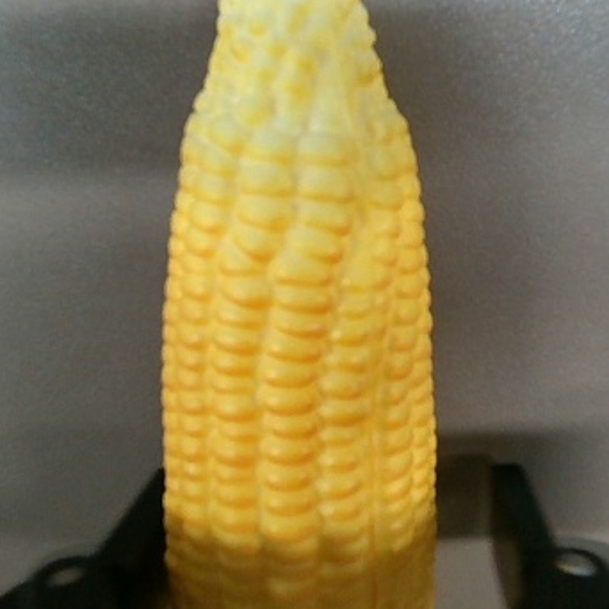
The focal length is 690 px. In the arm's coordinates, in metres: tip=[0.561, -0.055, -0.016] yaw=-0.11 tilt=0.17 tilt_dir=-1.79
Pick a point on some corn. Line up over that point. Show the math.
Corn: at (298, 307)
Where the gripper would land: (341, 488)
Error right in the picture ~ -0.001 m
Error up in the picture ~ 0.066 m
Picture right, in the arm's axes = (cos(yaw), sin(yaw)) = (cos(-0.11), sin(-0.11)) = (0.994, -0.110)
Picture up, in the arm's axes = (-sin(yaw), cos(yaw)) = (0.110, 0.994)
Move = error right * picture right + error up * picture up = -0.001 * (0.994, -0.110) + 0.066 * (0.110, 0.994) = (0.006, 0.066) m
Target = tip + move = (0.561, -0.055) + (0.006, 0.066) = (0.567, 0.011) m
Distance to move = sqrt(0.006**2 + 0.066**2) = 0.066 m
Lined up already (within 0.02 m)? 0.066 >= 0.02, so no
